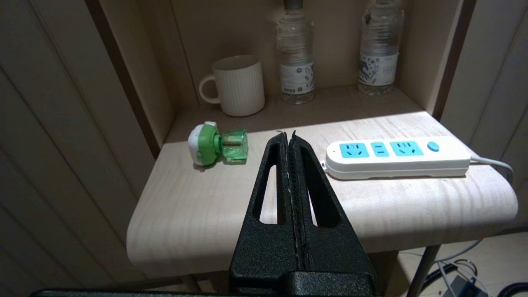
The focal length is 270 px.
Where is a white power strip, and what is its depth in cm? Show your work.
Location: (398, 156)
Opposite edges: (325, 160), (473, 155)
Apparent size = sqrt((473 - 325)**2 + (160 - 155)**2) = 148 px
Actual size ~ 17.9 cm
Distance = focal length * actual size / apparent size = 270 * 17.9 / 148 = 32.7 cm
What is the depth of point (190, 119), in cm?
52.7
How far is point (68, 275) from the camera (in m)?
0.969
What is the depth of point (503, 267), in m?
1.070
